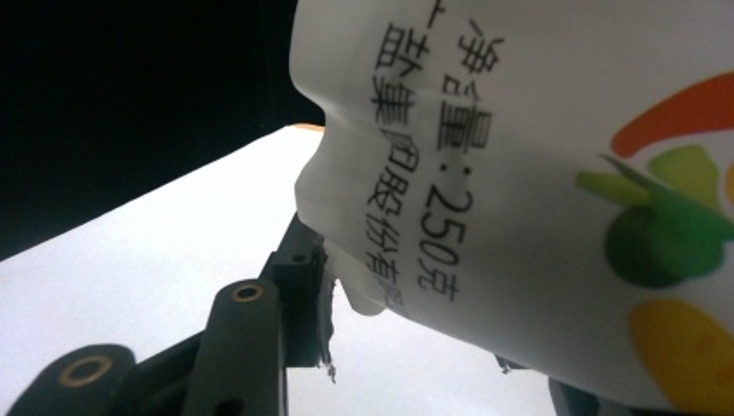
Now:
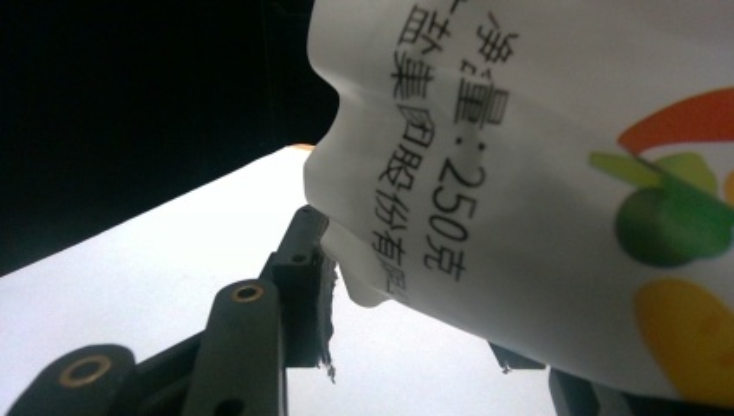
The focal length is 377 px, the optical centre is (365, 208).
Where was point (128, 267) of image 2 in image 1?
[126, 255]
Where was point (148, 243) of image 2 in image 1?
[145, 229]
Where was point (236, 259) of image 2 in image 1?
[239, 243]
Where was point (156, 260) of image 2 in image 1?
[155, 247]
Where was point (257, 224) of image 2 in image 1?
[257, 207]
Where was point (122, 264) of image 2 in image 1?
[119, 251]
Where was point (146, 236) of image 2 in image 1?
[143, 221]
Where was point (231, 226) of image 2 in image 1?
[231, 209]
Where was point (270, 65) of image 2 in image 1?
[267, 38]
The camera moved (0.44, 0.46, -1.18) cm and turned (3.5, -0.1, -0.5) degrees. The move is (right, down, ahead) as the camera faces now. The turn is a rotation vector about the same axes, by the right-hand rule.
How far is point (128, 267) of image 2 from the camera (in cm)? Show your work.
Match in image 1: (126, 255)
Lens distortion: small
Corrected for the turn = (126, 255) rotated by (-3.5, 0.1, 0.5) degrees = (124, 276)
Shift in y = 276 − 267 = 9 px, too small to triangulate
Estimated depth ≈ 29.1 cm
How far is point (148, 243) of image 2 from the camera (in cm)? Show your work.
Match in image 1: (145, 229)
Lens distortion: small
Corrected for the turn = (145, 229) rotated by (-3.5, 0.1, 0.5) degrees = (144, 250)
Shift in y = 250 − 243 = 7 px, too small to triangulate
Estimated depth ≈ 31.9 cm
